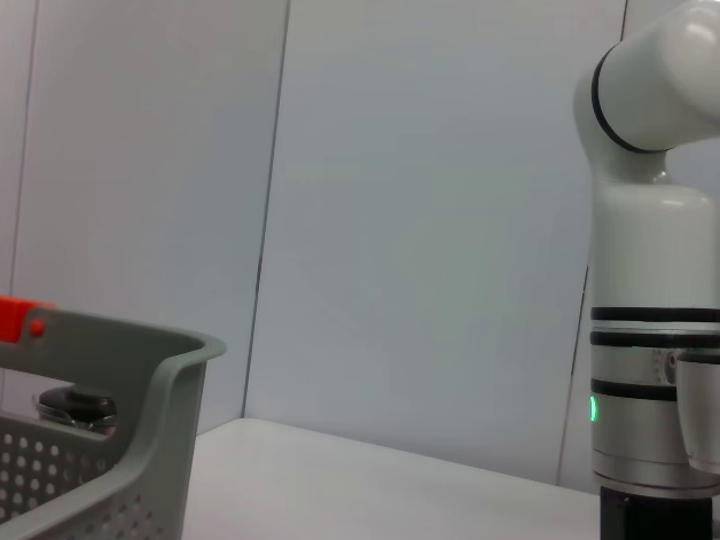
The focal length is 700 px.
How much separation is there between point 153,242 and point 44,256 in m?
0.13

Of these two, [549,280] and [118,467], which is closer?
[118,467]

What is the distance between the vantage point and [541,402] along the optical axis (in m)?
0.79

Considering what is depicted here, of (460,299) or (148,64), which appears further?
(460,299)

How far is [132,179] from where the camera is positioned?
61.7 cm

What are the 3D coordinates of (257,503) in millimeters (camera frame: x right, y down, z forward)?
(-91, 207, 619)

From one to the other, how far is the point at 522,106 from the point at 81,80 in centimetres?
45.4

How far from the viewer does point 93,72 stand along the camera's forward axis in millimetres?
556

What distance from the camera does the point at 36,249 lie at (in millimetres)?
527

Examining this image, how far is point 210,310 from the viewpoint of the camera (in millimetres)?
768

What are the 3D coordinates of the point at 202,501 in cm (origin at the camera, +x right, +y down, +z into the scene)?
(-13.8, 20.3, 61.1)

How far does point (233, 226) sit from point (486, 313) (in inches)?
11.94

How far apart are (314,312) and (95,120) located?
1.201ft

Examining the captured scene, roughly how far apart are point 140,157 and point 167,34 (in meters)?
0.12

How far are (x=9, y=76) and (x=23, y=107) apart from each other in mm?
23

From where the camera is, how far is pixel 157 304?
67.7 cm

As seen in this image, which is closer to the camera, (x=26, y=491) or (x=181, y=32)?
(x=26, y=491)

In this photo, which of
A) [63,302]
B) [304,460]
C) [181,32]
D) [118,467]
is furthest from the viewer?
[304,460]

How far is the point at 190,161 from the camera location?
0.69m

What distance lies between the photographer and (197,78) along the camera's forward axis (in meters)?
0.69

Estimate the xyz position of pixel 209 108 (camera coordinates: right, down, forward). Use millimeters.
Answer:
(-153, -164, 711)

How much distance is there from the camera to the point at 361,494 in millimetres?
671

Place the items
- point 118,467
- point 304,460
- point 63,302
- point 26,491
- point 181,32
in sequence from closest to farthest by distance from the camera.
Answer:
point 118,467 → point 26,491 → point 63,302 → point 181,32 → point 304,460
